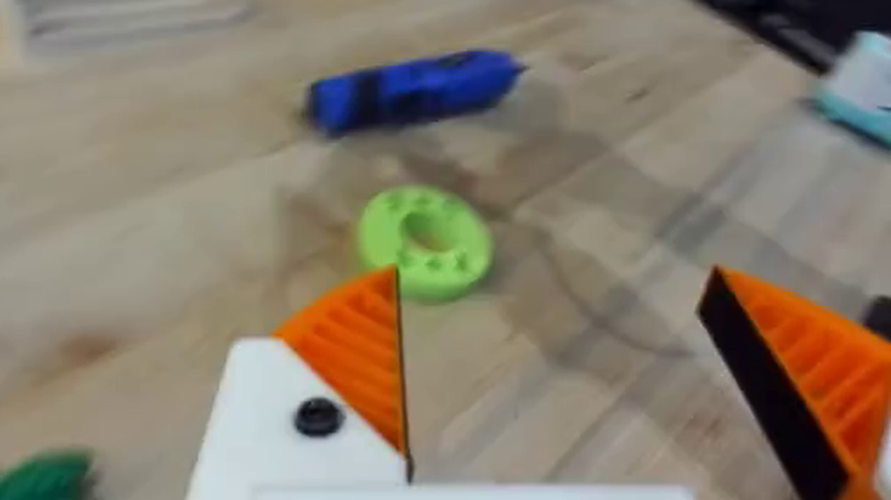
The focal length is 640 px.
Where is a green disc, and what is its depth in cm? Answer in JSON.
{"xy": [423, 232], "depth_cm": 43.9}
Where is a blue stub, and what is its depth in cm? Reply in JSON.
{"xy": [416, 90], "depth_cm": 49.8}
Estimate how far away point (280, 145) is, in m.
0.47
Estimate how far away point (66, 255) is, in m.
0.36
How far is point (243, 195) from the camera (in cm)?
42.5
